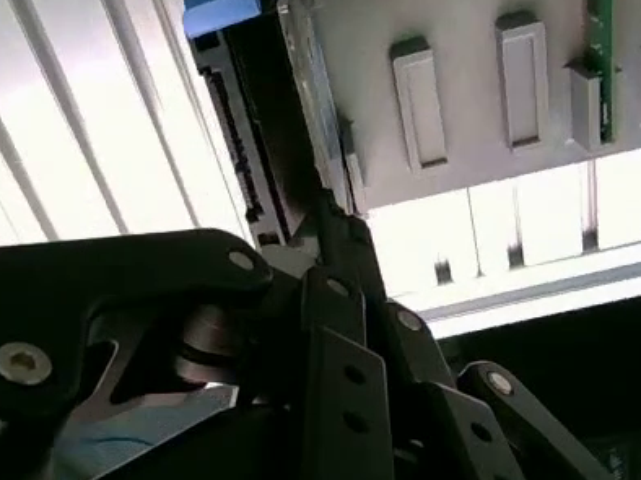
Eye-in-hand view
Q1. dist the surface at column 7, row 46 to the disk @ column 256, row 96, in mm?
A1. I get 199 millimeters.

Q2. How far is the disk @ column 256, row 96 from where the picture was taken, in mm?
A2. About 155 millimeters.

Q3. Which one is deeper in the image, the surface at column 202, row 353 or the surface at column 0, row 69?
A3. The surface at column 0, row 69 is the farther one.

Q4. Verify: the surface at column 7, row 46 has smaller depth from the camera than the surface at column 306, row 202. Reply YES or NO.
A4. NO

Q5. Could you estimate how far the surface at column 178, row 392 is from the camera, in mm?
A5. That's 104 millimeters.

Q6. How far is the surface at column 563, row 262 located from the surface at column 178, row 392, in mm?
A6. roughly 299 millimeters

